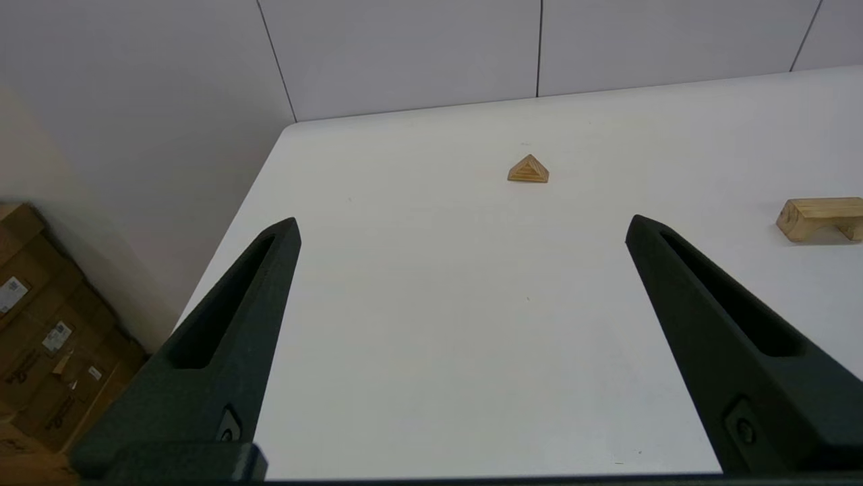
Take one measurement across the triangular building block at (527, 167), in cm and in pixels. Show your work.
Real size ≈ 4.1 cm
Edges: (512, 167), (547, 169)
Size in pixels = √((547 - 512)² + (169 - 167)²) = 35 px
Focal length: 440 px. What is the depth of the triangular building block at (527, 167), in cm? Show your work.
Distance = focal length × real size / size in pixels = 440 × 4.1 / 35 = 51.5 cm
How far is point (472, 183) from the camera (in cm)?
53.3
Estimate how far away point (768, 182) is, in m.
0.48
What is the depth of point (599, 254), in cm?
41.7
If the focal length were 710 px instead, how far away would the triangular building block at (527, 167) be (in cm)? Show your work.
Distance = focal length × real size / size in pixels = 710 × 4.1 / 35 = 83.2 cm
